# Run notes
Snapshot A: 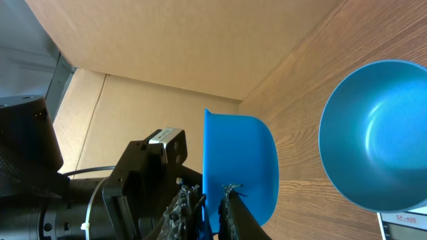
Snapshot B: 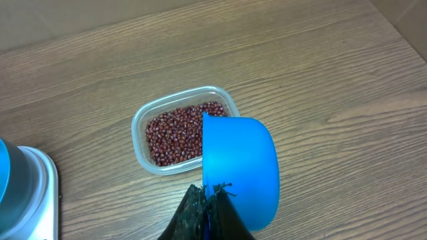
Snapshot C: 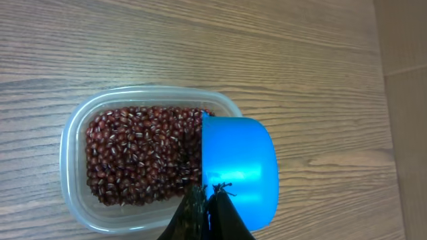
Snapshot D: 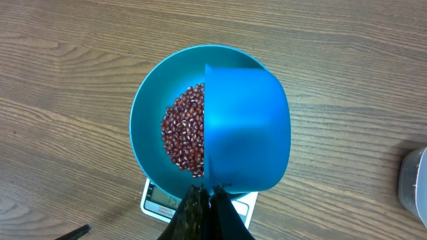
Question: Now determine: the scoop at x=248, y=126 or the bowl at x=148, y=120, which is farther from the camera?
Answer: The bowl.

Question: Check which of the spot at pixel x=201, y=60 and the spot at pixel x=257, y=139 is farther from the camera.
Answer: The spot at pixel x=201, y=60.

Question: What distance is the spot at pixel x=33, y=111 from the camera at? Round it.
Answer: Approximately 38 cm.

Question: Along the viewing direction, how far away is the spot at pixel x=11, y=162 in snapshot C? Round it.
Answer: Approximately 20 cm.

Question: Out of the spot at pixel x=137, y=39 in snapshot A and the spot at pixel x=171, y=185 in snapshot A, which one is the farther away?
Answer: The spot at pixel x=137, y=39 in snapshot A.

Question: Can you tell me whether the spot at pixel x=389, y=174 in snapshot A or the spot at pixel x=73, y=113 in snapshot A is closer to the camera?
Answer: The spot at pixel x=389, y=174 in snapshot A.

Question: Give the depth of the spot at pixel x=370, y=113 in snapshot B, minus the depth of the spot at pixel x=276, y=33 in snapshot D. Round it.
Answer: 6 cm.

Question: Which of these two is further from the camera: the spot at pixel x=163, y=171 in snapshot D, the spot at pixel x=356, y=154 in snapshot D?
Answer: The spot at pixel x=356, y=154 in snapshot D.

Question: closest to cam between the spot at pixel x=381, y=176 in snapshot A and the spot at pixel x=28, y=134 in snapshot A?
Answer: The spot at pixel x=28, y=134 in snapshot A.

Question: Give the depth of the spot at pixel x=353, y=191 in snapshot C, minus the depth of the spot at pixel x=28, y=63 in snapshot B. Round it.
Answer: -7 cm.

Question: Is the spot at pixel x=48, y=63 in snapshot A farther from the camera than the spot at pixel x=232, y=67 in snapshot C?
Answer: Yes.

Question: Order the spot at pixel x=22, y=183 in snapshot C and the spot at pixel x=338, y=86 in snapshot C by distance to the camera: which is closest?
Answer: The spot at pixel x=22, y=183 in snapshot C.

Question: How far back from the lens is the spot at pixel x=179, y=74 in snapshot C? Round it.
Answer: Approximately 28 cm.

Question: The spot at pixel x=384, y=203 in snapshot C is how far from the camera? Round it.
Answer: Approximately 43 cm.

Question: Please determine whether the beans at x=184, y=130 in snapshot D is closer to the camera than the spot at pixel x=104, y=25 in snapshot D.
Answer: Yes.

